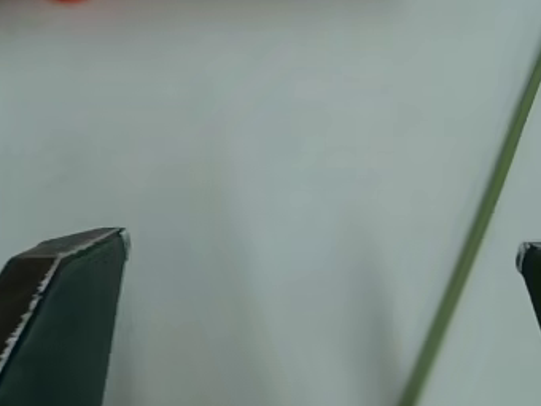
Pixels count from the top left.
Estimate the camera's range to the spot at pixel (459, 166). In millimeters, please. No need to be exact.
The camera is separated from the spot at pixel (459, 166) by 185mm.
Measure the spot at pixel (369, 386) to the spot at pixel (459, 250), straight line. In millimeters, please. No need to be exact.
The spot at pixel (369, 386) and the spot at pixel (459, 250) are 48mm apart.
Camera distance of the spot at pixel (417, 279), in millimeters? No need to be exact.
The spot at pixel (417, 279) appears at a camera distance of 174mm.
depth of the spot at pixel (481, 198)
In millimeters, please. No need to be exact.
The picture puts the spot at pixel (481, 198) at a depth of 185mm.
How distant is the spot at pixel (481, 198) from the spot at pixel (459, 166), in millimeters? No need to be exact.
The direct distance between the spot at pixel (459, 166) and the spot at pixel (481, 198) works out to 11mm.
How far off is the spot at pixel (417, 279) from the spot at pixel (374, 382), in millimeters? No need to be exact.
The Euclidean distance from the spot at pixel (374, 382) to the spot at pixel (417, 279) measures 32mm.
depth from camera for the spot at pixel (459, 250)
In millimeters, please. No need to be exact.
Judging by eye, the spot at pixel (459, 250) is 179mm from the camera.
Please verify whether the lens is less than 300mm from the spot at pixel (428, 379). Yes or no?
Yes.
